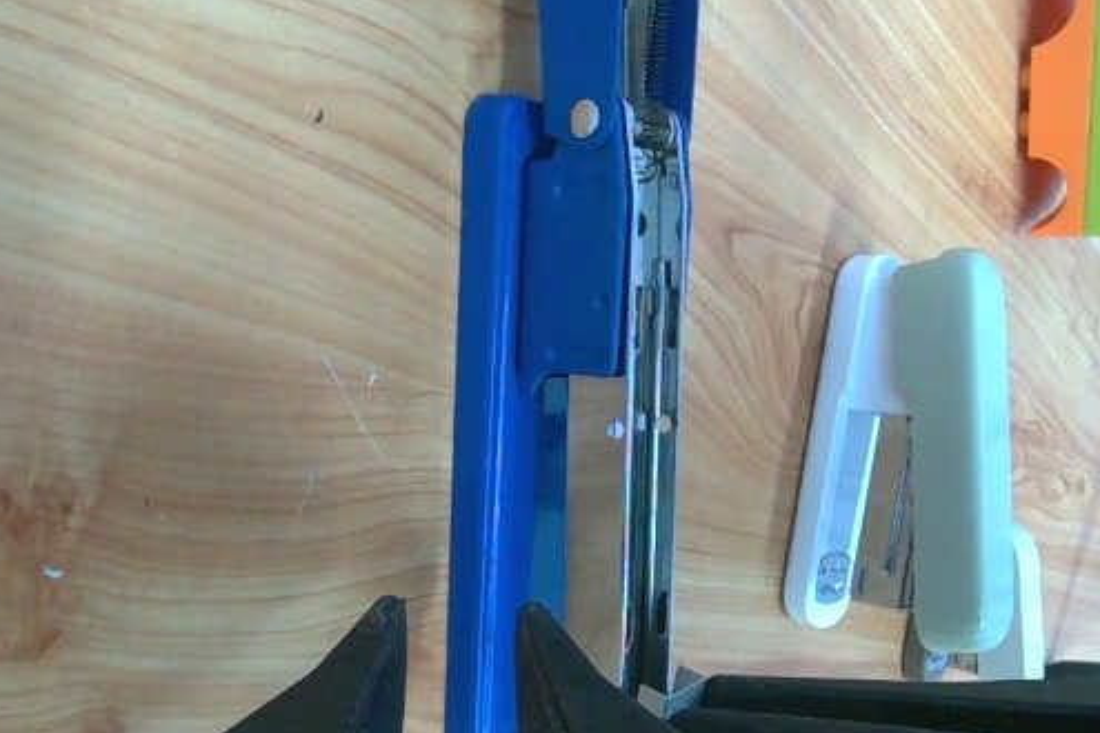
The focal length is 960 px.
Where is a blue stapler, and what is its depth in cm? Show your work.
Pixel: (578, 189)
Edges: (456, 413), (678, 421)
Span in the image = √((678 - 456)² + (421 - 413)²) = 222 px
Physical span ≈ 3.9 cm
Depth = focal length · physical span / span in the image = 960 · 3.9 / 222 = 16.9 cm
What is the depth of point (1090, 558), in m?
0.53
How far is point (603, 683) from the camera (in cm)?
10.7
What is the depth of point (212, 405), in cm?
14.1
